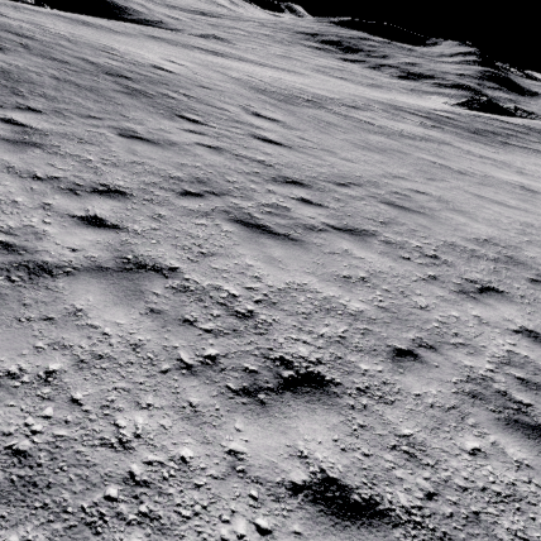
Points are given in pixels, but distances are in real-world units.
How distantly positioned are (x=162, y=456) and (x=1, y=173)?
4918 millimetres

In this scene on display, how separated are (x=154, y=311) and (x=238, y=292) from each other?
1040 millimetres

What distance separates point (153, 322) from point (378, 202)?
21.3 feet

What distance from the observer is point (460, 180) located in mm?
13357

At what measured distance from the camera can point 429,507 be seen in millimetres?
2941

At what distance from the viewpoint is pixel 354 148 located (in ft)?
44.3

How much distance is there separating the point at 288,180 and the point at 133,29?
203 feet

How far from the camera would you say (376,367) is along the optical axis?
411cm

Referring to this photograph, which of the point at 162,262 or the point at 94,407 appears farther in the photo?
the point at 162,262

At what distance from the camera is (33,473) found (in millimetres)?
2243

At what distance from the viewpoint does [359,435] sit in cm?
331

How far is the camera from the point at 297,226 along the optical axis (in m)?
6.66

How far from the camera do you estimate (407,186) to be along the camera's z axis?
10.9 meters

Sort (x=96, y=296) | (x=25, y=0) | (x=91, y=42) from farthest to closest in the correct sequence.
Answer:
1. (x=25, y=0)
2. (x=91, y=42)
3. (x=96, y=296)

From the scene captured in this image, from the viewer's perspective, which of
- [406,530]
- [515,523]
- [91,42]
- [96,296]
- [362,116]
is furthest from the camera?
[362,116]

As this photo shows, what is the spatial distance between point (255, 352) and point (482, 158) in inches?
711

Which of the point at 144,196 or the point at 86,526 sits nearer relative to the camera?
the point at 86,526

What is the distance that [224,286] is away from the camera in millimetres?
4570

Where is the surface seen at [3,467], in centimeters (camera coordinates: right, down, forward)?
(-161, 119, 221)

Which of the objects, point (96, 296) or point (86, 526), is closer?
point (86, 526)

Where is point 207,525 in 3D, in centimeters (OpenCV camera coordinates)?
(-38, 153, 234)

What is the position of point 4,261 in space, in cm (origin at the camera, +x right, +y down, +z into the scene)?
(-271, -10, 382)

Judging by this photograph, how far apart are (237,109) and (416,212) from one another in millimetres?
7665
